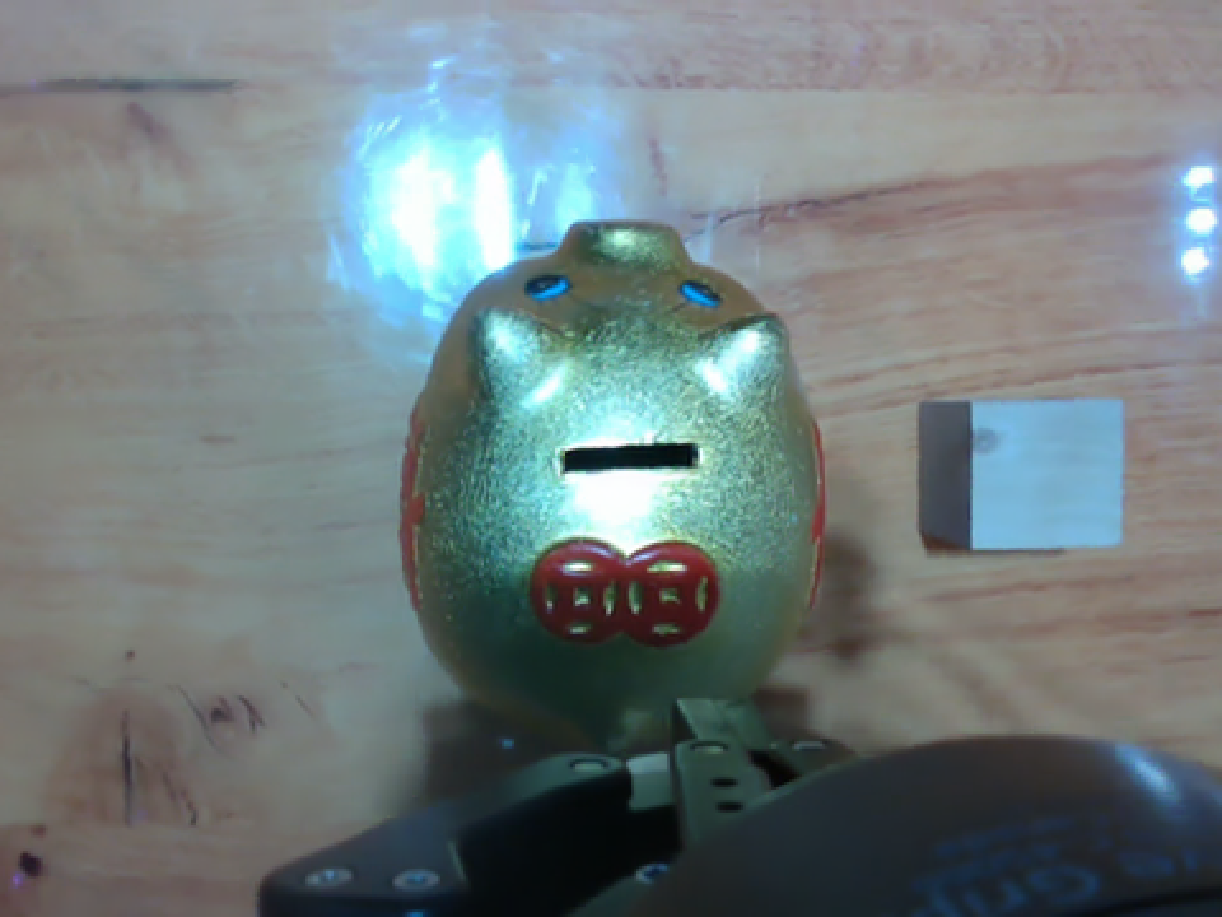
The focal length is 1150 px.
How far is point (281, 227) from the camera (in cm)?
41.5
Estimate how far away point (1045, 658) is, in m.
0.434
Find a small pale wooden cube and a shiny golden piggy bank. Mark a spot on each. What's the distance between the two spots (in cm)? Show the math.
Small pale wooden cube: at (1022, 459), depth ≈ 37.8 cm
Shiny golden piggy bank: at (614, 505), depth ≈ 30.4 cm
Difference in the image plane ≈ 14.0 cm
Depth difference = 37.8 − 30.4 = 7.4 cm
Straight-line distance = √(difference in the image plane² + depth difference²) = √(14.0² + 7.4²) = 15.8 cm
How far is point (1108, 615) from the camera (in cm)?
43.3
